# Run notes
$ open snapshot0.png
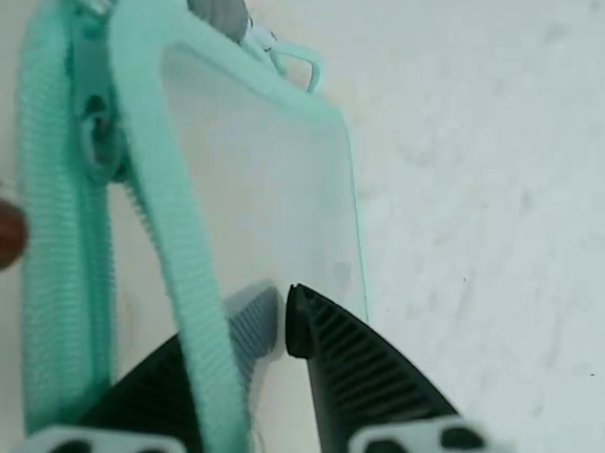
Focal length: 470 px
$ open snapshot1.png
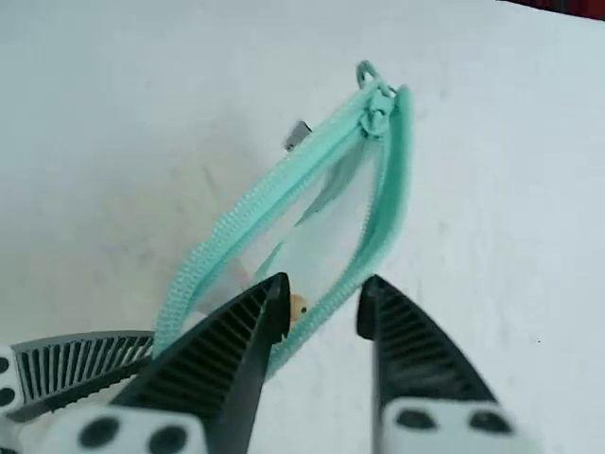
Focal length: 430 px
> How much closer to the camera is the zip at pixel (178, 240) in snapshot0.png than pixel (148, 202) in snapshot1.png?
25.7 centimeters
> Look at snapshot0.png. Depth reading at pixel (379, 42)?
roughly 27.3 centimeters
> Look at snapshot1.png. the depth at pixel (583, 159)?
roughly 34.6 centimeters
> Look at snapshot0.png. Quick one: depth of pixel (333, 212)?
roughly 21.0 centimeters
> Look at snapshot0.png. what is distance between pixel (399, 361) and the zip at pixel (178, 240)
roughly 4.1 centimeters
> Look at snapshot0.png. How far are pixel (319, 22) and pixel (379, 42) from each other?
roughly 3.6 centimeters
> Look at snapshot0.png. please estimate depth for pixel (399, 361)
roughly 7.9 centimeters
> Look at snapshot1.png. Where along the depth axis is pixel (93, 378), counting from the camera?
roughly 14.6 centimeters
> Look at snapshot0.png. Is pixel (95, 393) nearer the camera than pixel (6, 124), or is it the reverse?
pixel (95, 393)
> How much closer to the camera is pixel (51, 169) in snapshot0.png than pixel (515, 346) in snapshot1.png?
24.1 centimeters
